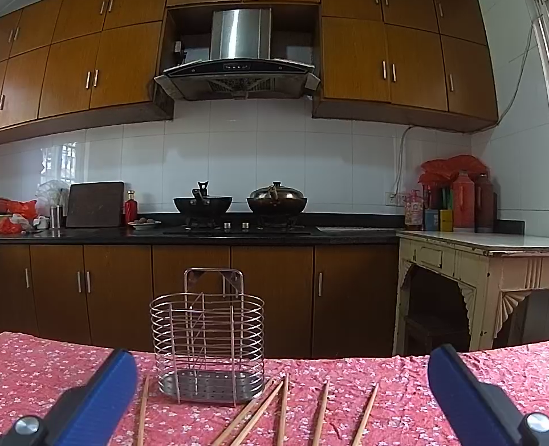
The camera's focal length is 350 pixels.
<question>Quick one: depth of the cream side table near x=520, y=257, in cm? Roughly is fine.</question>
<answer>Depth: 76 cm.</answer>
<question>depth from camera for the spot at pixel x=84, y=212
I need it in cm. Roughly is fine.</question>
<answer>204 cm, roughly.</answer>
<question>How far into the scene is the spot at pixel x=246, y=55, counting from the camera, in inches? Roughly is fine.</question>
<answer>Somewhere near 71 in.</answer>
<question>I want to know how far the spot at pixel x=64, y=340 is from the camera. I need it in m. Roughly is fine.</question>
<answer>That's 1.57 m.</answer>
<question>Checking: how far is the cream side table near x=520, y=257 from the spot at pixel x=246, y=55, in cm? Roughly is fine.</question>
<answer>Roughly 166 cm in a straight line.</answer>
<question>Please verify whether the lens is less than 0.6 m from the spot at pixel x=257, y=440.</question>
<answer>yes</answer>
